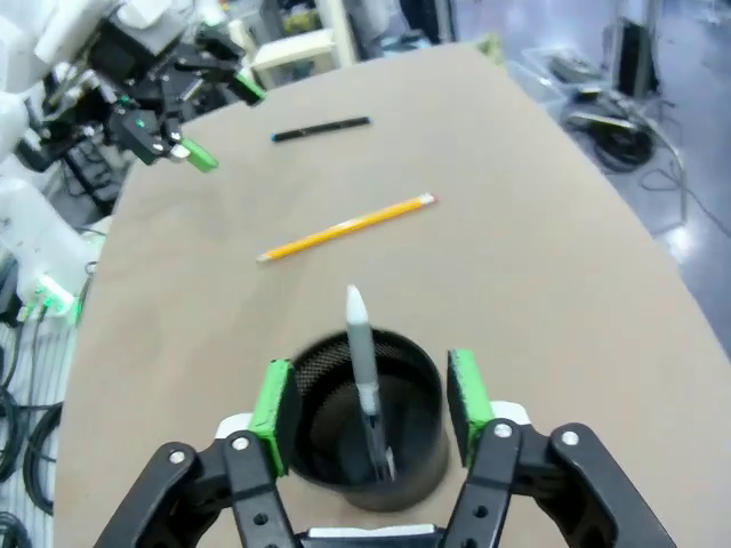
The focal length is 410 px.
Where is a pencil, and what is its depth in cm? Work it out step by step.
Location: (412, 204)
Opposite edges: (257, 259), (434, 196)
Size in the image = √((434 − 257)² + (259 − 196)²) = 188 px
True size ≈ 18.0 cm
Distance from the camera = focal length × true size / size in the image = 410 × 18.0 / 188 = 39.3 cm
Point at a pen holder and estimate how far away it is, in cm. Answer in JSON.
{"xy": [331, 459], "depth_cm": 23.3}
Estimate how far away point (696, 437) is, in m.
0.21
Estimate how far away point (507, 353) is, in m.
0.28
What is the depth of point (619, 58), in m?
1.75
